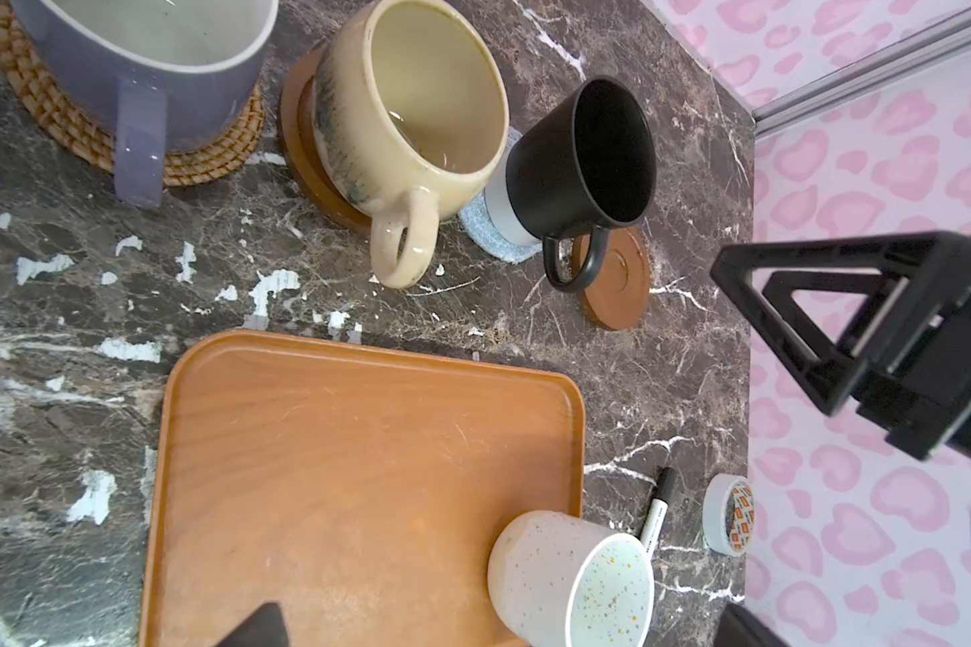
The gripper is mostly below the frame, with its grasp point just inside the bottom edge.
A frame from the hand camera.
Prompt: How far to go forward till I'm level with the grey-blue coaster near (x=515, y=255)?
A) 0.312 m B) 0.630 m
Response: A) 0.312 m

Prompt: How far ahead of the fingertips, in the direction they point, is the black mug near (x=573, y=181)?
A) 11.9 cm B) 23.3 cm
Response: B) 23.3 cm

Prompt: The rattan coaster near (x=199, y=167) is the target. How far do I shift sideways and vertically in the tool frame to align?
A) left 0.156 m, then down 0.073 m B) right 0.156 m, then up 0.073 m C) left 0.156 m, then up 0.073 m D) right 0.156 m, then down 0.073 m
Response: C) left 0.156 m, then up 0.073 m

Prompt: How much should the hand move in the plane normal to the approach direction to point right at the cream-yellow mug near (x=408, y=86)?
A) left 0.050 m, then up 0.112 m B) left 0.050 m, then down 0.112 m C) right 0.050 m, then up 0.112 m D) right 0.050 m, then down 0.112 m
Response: A) left 0.050 m, then up 0.112 m

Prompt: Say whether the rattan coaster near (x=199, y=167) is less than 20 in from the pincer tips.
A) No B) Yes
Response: B) Yes

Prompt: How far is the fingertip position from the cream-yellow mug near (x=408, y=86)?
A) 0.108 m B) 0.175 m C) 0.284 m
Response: C) 0.284 m

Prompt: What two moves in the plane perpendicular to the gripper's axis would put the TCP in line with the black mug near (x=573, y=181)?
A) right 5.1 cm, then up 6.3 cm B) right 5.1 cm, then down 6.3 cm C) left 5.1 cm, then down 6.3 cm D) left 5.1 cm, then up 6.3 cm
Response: A) right 5.1 cm, then up 6.3 cm

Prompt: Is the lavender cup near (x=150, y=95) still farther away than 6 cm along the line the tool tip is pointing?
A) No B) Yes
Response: B) Yes

